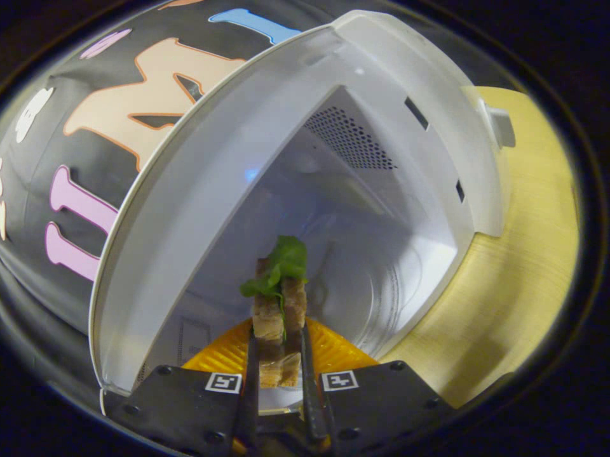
viewer distance to the sandwich near (278, 317): 0.10 m
nearer to lens (the surface at (347, 95) / the surface at (122, 174)): the surface at (347, 95)
the surface at (403, 327) vs the surface at (224, 360) nearer: the surface at (224, 360)
the surface at (380, 258) z-depth: 0.21 m
